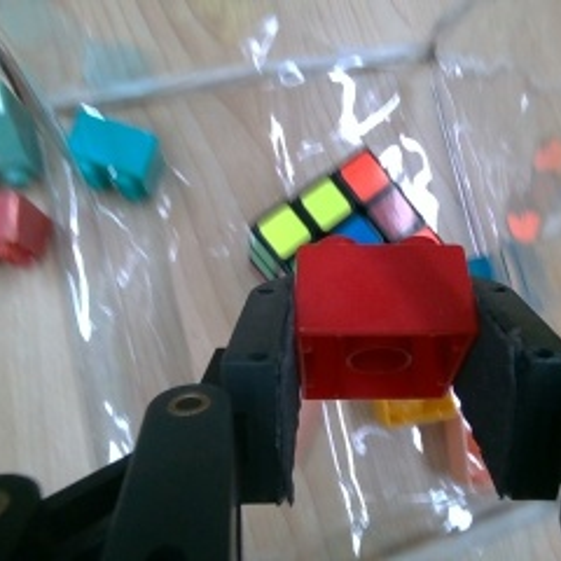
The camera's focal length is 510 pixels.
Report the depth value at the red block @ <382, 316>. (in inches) 3.4
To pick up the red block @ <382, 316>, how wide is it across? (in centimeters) 3.1
